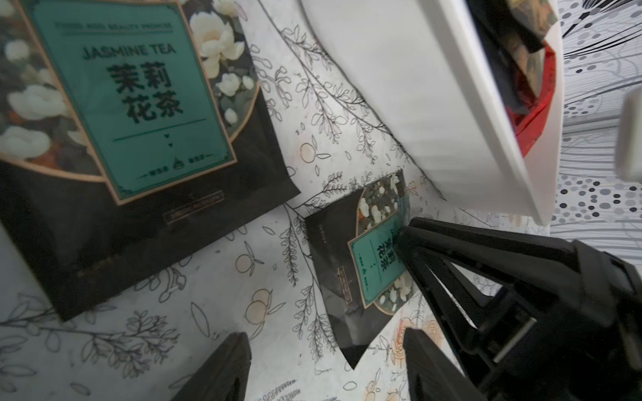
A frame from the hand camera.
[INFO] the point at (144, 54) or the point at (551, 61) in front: the point at (144, 54)
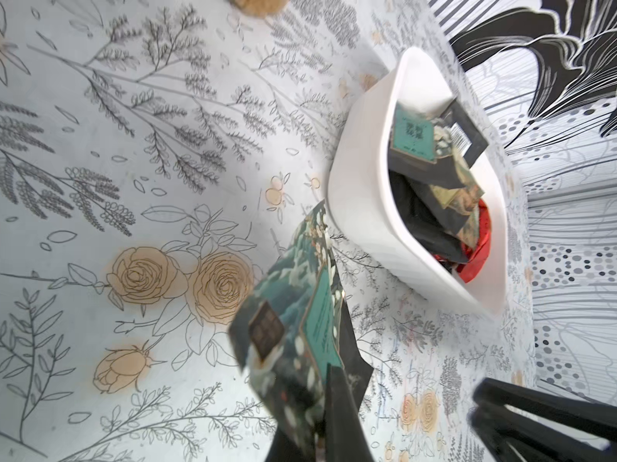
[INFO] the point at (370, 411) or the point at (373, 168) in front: the point at (373, 168)
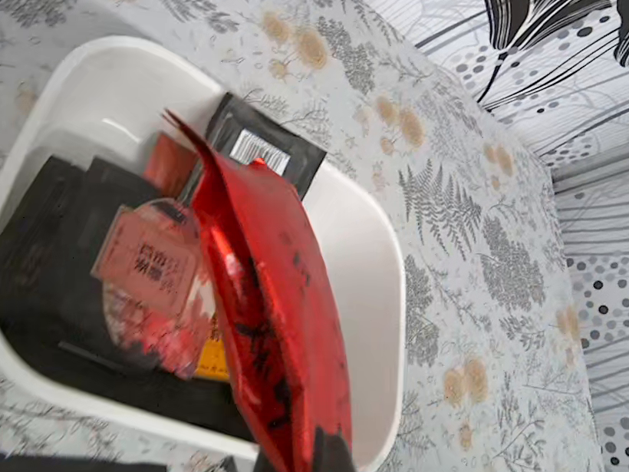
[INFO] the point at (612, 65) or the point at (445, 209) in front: the point at (445, 209)
